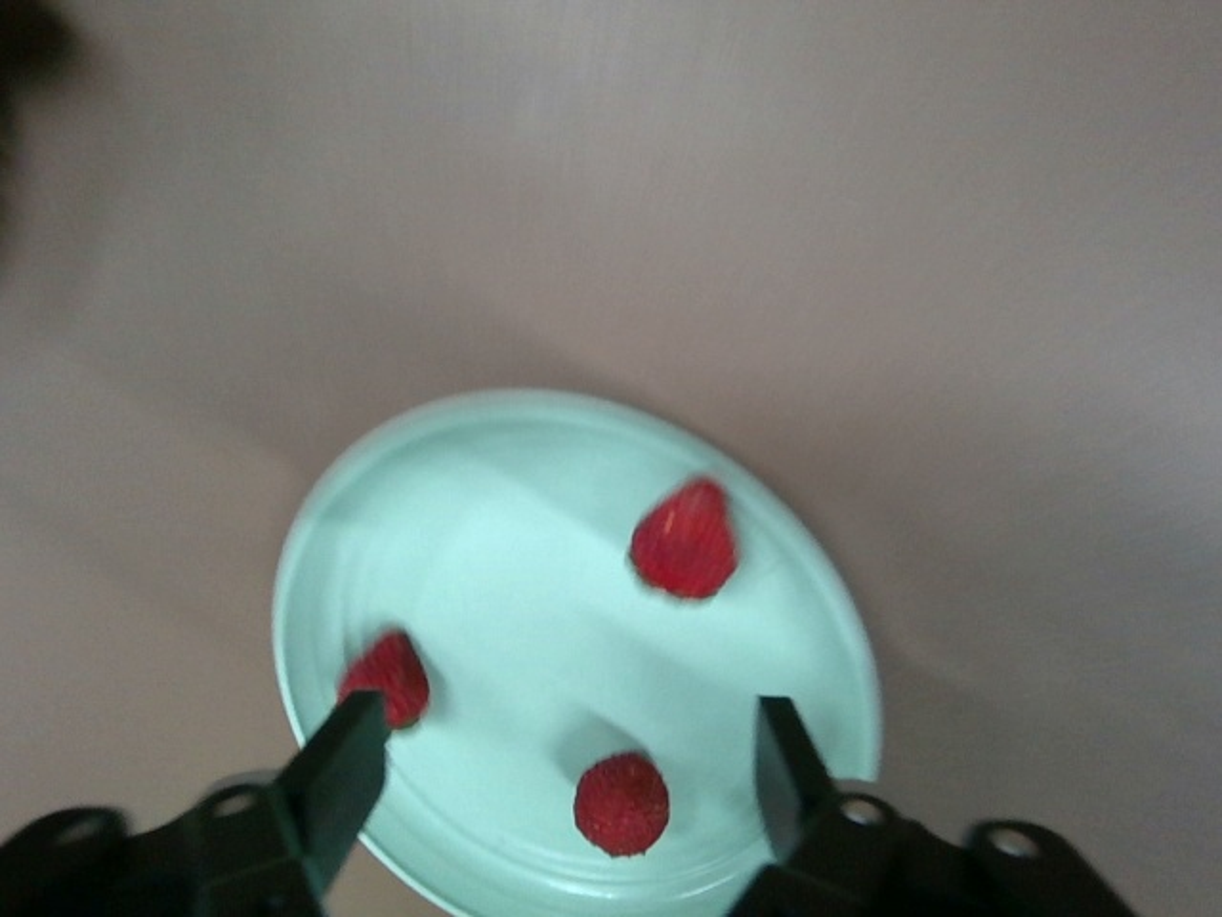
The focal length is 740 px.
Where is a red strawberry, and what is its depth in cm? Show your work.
Position in the image: (621, 807)
Opposite edges: (575, 804), (667, 804)
Span in the image = 667 − 575 = 92 px
Real span ≈ 3.1 cm
Depth = focal length × real span ÷ span in the image = 740 × 3.1 ÷ 92 = 24.9 cm
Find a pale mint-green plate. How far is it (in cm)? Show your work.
Position in the image: (472, 526)
Opposite edges: (275, 654), (869, 654)
Span in the image = 869 − 275 = 594 px
Real span ≈ 19.6 cm
Depth = focal length × real span ÷ span in the image = 740 × 19.6 ÷ 594 = 24.4 cm
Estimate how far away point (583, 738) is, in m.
0.263
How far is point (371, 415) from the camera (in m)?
0.254
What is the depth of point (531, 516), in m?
0.244
